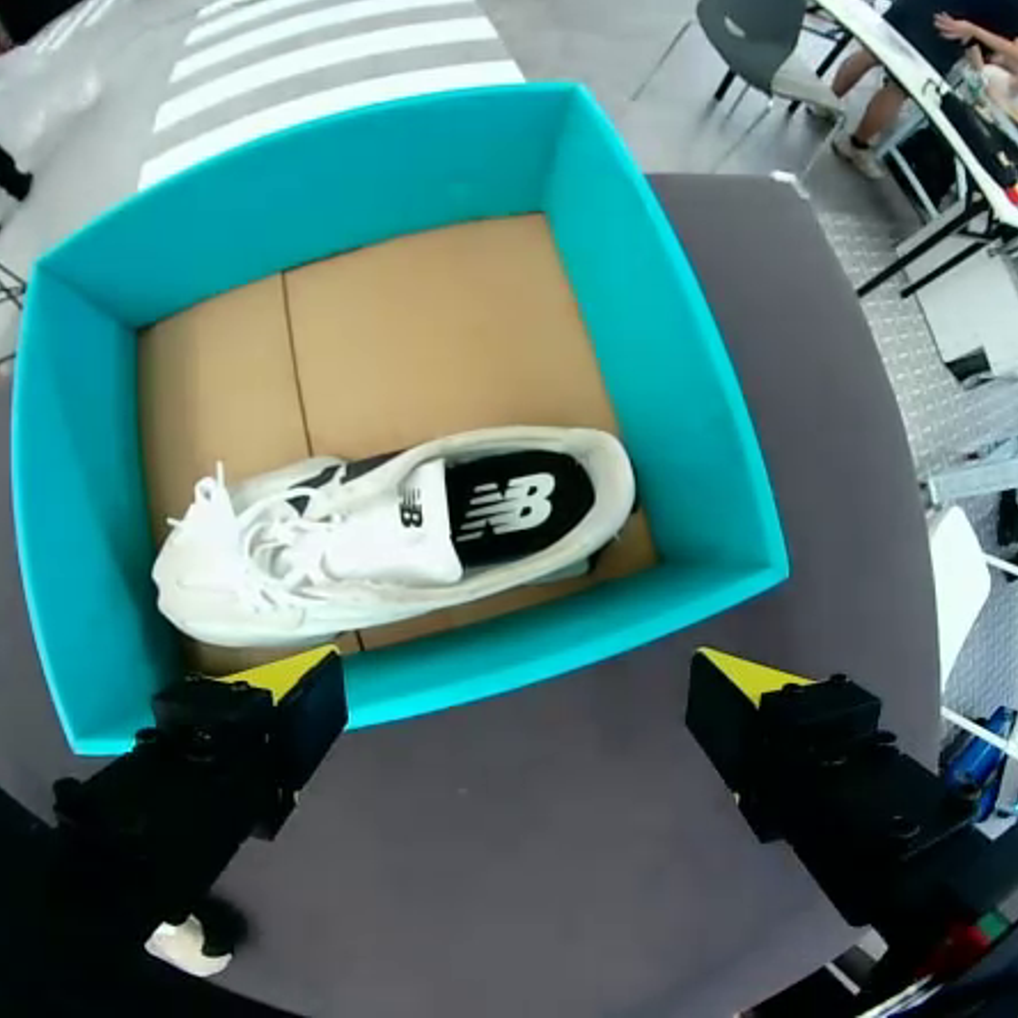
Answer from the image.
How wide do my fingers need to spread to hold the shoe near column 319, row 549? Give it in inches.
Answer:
2.8 in.
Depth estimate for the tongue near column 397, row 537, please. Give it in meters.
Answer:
0.203 m.
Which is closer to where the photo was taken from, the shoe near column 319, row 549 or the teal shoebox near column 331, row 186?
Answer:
The shoe.
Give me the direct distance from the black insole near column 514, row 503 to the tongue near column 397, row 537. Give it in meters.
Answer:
0.086 m.
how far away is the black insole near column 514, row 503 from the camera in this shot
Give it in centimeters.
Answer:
27.2 cm.
